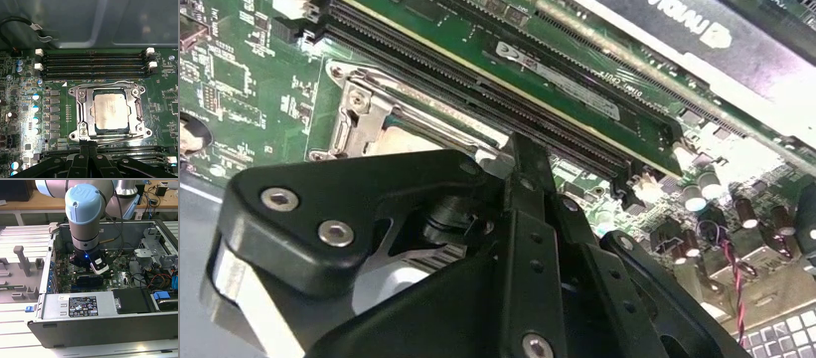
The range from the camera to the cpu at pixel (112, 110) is 18.5 cm.
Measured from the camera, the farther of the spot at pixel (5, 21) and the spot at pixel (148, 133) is the spot at pixel (148, 133).
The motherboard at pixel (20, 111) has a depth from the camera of 18.0 cm.
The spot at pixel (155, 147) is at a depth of 18.4 cm.
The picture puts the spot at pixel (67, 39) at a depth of 19.7 cm.
